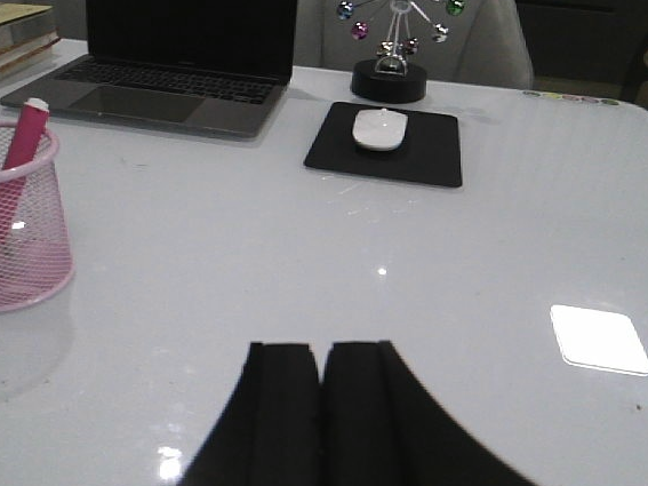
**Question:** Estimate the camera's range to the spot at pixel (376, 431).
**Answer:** Roughly 0.091 meters.

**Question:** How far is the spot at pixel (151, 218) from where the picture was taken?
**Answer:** It's roughly 0.472 meters from the lens.

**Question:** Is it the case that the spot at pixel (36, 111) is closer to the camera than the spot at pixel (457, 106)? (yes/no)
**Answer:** yes

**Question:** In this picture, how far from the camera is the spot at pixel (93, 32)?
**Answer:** Estimated at 0.790 meters.

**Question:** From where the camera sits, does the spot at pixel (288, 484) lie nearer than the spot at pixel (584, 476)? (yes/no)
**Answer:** yes

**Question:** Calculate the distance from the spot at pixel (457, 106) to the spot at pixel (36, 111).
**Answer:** Best guess: 0.556 meters.

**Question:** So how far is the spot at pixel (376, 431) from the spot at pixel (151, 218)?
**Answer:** I get 0.414 meters.

